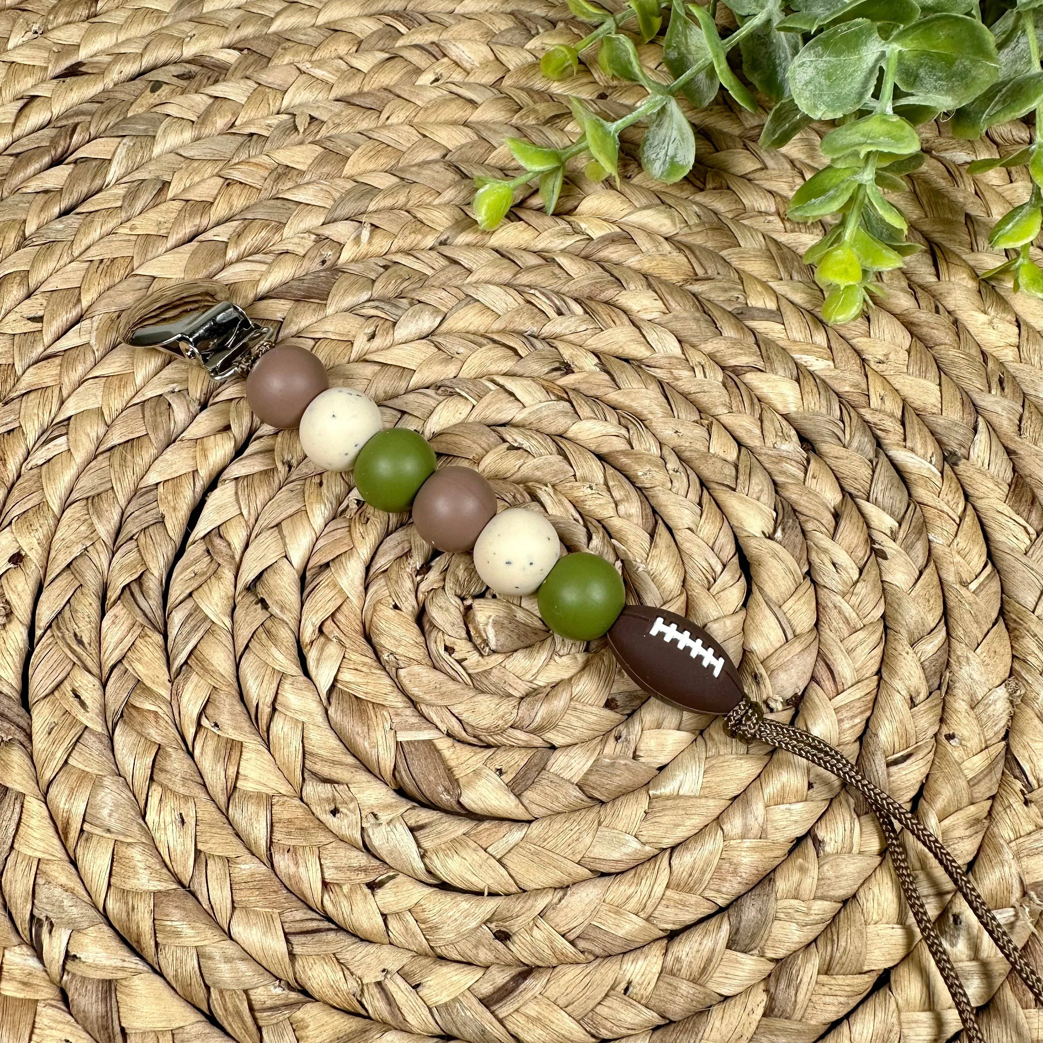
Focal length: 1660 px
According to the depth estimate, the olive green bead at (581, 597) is 289 millimeters from the camera.
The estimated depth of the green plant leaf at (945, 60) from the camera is 277 millimeters.
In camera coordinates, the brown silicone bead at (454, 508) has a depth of 296 millimeters.
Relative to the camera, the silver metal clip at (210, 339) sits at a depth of 311 millimeters.
